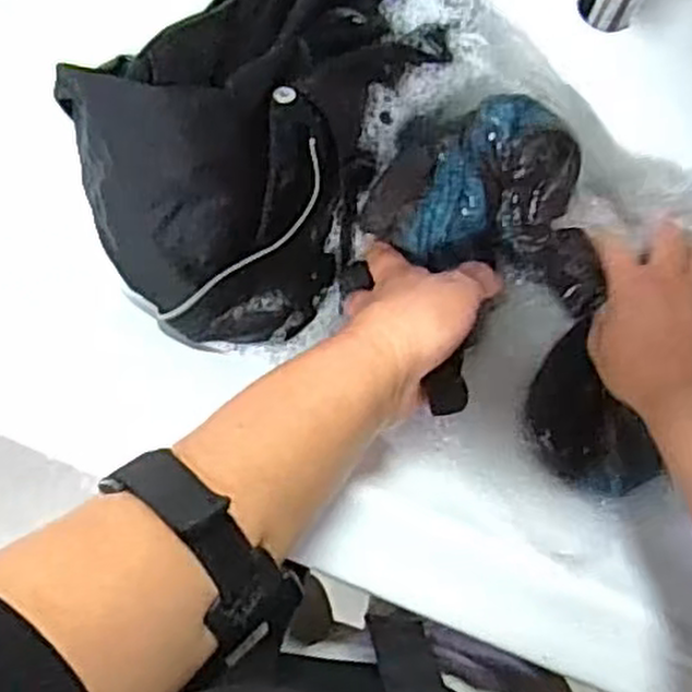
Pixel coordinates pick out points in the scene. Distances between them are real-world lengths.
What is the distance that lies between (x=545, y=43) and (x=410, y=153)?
0.124 metres

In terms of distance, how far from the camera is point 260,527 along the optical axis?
34.4 centimetres

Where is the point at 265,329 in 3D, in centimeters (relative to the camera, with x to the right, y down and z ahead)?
(-4.6, -1.0, 51.1)

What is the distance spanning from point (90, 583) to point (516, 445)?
1.017 ft

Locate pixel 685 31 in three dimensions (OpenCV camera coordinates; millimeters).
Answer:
(207, -192, 485)

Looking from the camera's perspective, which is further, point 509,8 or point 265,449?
point 509,8

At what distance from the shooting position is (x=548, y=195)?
52.3 centimetres

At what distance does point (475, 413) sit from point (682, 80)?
0.827ft

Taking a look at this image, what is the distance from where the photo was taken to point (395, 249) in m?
0.500

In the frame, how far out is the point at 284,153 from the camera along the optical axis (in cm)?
48.6

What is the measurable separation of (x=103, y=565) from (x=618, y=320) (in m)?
0.342

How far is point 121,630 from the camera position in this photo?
302 mm

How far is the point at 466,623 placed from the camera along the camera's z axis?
1.491ft

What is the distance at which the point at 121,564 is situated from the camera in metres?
0.305

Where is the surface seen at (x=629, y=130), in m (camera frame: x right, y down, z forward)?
(0.192, -0.146, 0.547)

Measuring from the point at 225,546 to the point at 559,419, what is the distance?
285mm

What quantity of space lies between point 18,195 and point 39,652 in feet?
0.952

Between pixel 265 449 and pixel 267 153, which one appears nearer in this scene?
pixel 265 449

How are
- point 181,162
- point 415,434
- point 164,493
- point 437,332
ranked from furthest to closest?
point 415,434, point 181,162, point 437,332, point 164,493

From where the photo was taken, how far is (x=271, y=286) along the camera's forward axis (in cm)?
50.5

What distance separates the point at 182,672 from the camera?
0.326 meters

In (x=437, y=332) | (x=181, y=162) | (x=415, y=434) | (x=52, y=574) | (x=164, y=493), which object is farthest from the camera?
(x=415, y=434)

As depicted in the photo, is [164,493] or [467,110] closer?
[164,493]
